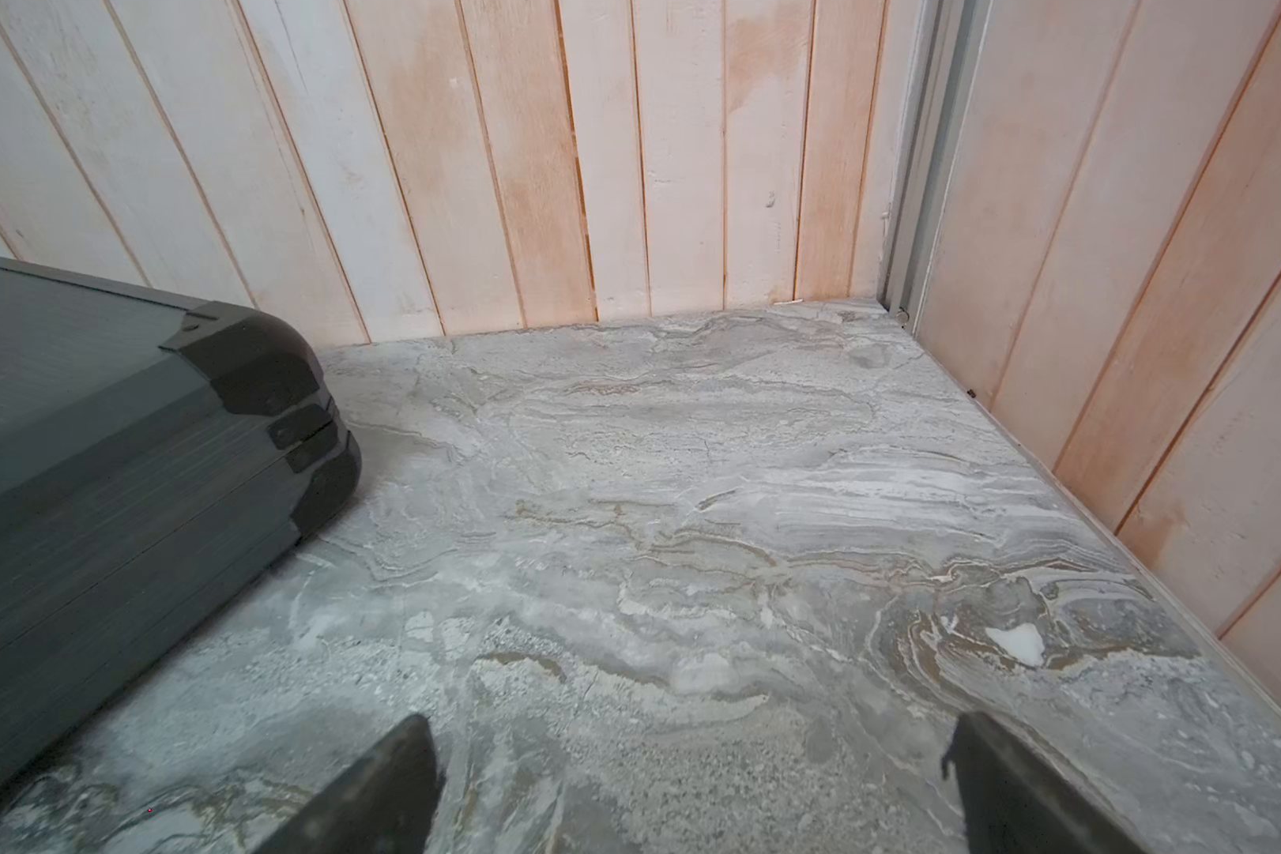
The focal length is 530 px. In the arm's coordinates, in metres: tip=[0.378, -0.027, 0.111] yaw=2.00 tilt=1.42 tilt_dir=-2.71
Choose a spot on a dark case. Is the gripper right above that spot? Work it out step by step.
Dark case: at (163, 447)
Spot straight below the gripper: below the picture
Gap right in the picture ≈ -0.203 m
Gap up in the picture ≈ 0.113 m
Picture right, in the arm's axes = (cos(yaw), sin(yaw)) = (cos(2.00), sin(2.00)) = (-0.416, 0.909)
Picture up, in the arm's axes = (-sin(yaw), cos(yaw)) = (-0.909, -0.416)
Move = gap right × picture right + gap up × picture up = -0.203 × (-0.416, 0.909) + 0.113 × (-0.909, -0.416) = (-0.018, -0.232) m
Goal = tip + move = (0.378, -0.027) + (-0.018, -0.232) = (0.360, -0.259) m
Distance to move = √((-0.018)² + (-0.232)²) = 0.233 m
Lined up (within 0.02 m)? 0.233 ≥ 0.02, so no
